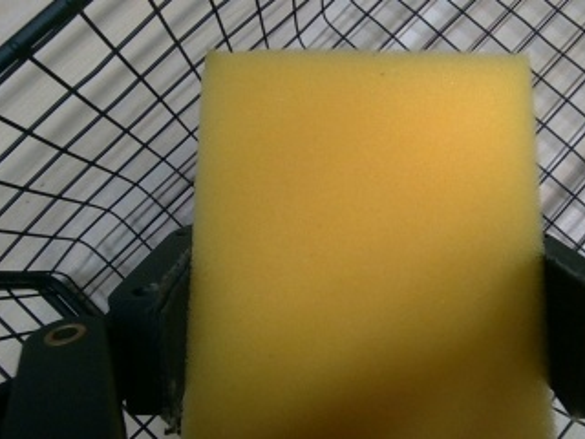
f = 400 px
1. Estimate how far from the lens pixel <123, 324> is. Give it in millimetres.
About 67mm.
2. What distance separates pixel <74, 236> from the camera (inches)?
About 5.7in.
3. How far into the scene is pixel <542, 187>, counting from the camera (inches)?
About 5.4in.
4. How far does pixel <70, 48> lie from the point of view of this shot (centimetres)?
About 15.5cm.
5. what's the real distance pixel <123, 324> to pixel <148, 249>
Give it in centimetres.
About 8.0cm.
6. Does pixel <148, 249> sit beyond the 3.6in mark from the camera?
Yes.
